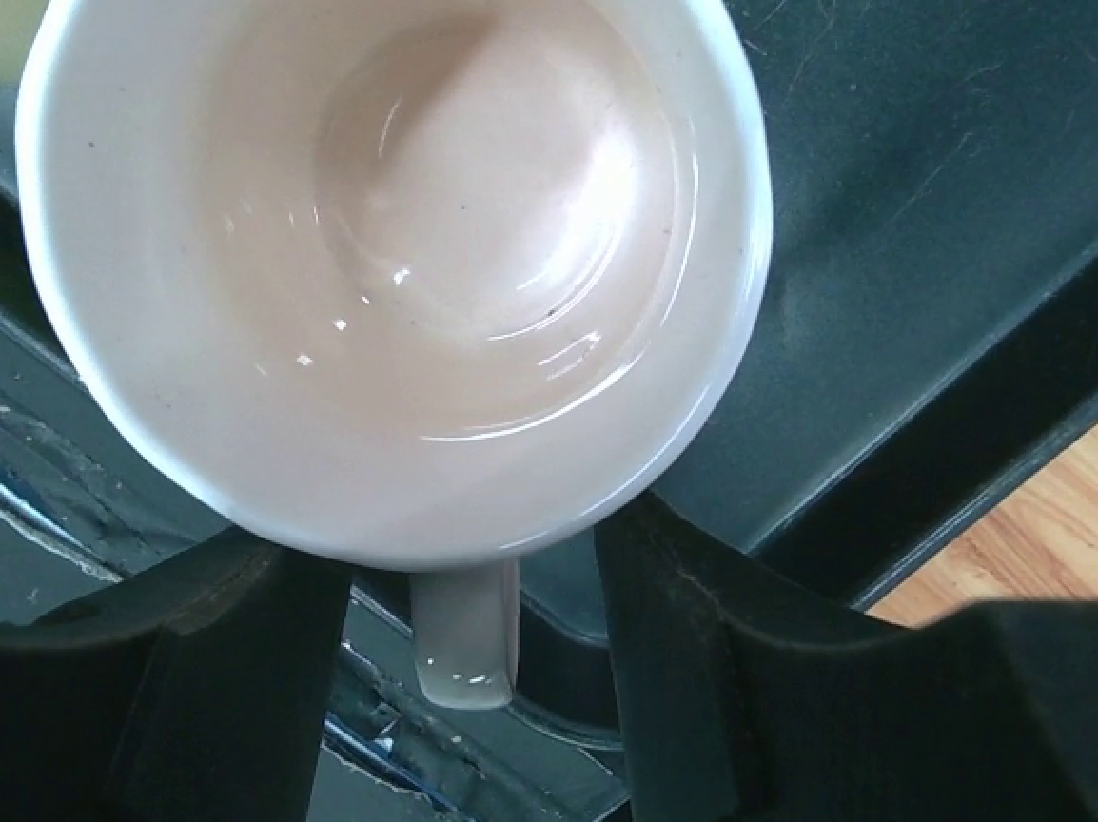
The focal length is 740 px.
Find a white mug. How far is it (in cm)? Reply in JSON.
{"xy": [396, 212], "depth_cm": 13.8}
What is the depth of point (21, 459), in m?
0.20
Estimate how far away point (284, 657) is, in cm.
9.6
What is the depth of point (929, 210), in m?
0.16
